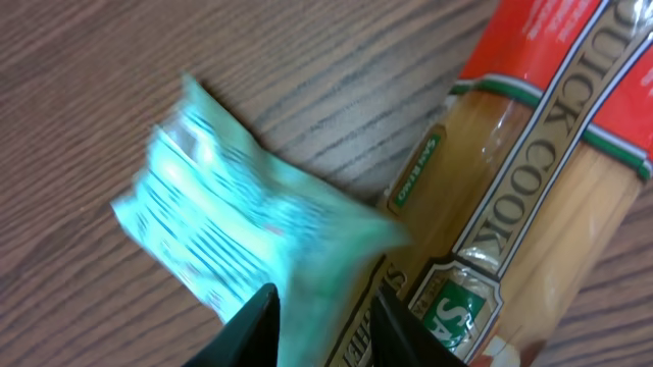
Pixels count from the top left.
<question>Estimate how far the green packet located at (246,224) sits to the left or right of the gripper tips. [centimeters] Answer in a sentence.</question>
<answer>In the left-right direction, the green packet located at (246,224) is displaced from the claw by 4 centimeters to the left.</answer>
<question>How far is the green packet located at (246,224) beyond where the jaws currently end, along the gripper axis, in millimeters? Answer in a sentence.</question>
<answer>In the pointing direction, the distance still to close between the jaws and the green packet located at (246,224) is 57 millimeters.</answer>
